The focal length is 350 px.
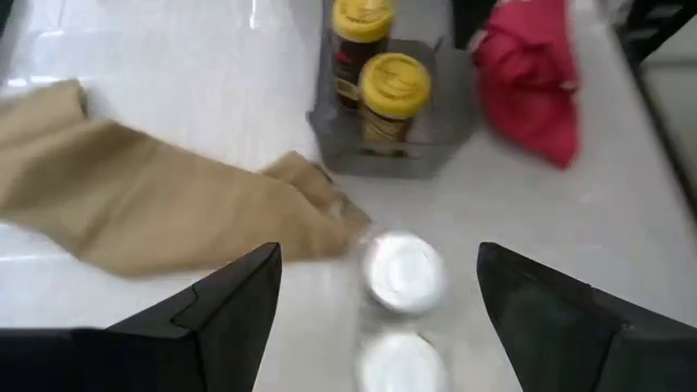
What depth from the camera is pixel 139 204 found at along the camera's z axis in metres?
0.324

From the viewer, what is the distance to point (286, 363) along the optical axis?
292 mm

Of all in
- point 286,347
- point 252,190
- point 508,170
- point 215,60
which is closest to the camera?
point 286,347

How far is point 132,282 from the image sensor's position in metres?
0.308

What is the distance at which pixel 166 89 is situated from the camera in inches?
14.89

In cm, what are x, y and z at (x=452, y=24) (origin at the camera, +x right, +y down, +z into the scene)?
(6.8, -11.7, 23.6)

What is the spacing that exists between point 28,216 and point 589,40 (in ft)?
2.044

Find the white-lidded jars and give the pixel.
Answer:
[403,270]

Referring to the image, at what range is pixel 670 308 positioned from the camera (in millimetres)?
322

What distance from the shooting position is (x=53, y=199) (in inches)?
11.97

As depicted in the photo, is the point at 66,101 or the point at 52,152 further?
the point at 66,101

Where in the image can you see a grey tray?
(339, 142)

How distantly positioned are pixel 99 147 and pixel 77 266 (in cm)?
10.8

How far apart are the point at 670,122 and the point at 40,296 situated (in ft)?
2.151

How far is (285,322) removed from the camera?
30.3 centimetres

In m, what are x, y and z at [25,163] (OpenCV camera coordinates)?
(-0.277, -0.030, 0.297)

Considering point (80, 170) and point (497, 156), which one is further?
point (497, 156)

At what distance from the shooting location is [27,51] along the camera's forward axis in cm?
38.6

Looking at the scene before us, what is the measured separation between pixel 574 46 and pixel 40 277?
0.617 meters
